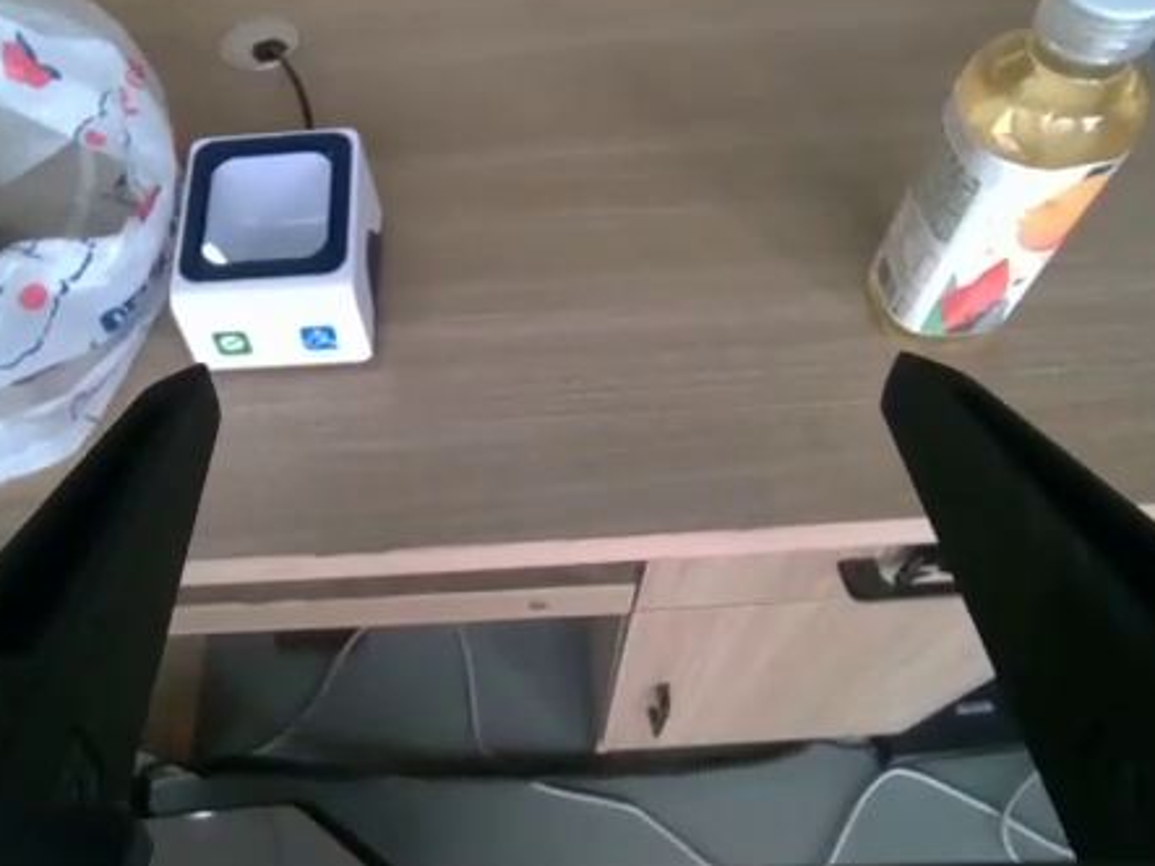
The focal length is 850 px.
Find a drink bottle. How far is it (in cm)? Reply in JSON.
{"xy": [1005, 160], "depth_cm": 33.5}
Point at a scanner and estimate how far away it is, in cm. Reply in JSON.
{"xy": [275, 241], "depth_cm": 41.7}
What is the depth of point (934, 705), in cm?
80.8
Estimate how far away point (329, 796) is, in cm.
98.8
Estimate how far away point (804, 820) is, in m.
0.976
